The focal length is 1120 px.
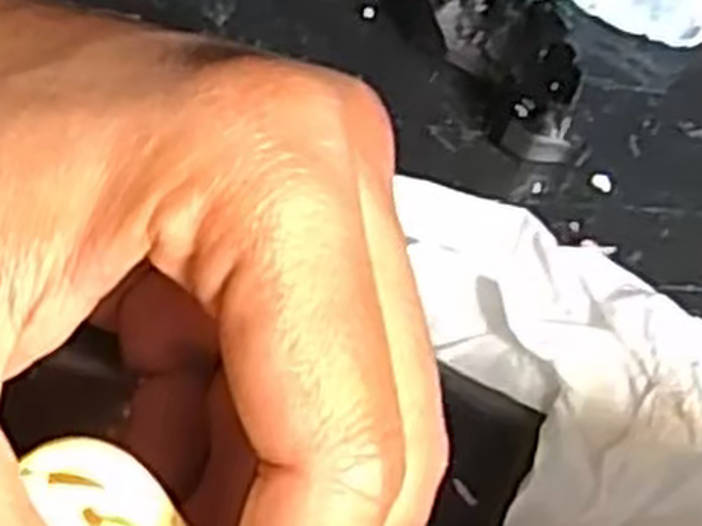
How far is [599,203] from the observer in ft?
0.778

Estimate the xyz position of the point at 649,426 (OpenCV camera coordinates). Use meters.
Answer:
(0.051, 0.028, 0.201)

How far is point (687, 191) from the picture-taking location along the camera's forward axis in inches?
9.39

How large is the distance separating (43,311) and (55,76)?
32mm

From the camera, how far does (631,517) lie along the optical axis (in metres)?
0.197

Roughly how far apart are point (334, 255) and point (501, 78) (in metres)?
0.106

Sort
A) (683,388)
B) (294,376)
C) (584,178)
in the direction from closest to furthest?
(294,376)
(683,388)
(584,178)

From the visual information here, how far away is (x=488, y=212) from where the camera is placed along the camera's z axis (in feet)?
0.710

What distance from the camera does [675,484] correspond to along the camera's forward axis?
19.8 centimetres

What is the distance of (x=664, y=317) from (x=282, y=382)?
0.288 ft

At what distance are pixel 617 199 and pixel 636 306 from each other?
0.139 feet

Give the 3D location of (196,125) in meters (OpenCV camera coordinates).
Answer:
(-0.019, -0.017, 0.139)

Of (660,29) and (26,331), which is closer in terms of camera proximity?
(26,331)

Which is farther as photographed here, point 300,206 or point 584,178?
point 584,178

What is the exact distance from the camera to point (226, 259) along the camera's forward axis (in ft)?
0.455

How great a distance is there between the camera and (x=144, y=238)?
0.465ft

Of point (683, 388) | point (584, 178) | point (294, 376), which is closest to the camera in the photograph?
point (294, 376)

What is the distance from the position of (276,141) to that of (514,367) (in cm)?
9.2

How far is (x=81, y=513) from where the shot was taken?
0.506ft

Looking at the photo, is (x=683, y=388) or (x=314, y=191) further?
(x=683, y=388)

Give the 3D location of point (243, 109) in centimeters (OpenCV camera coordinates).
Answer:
(-1.4, -1.9, 13.9)

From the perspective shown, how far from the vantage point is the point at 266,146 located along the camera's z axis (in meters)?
0.138
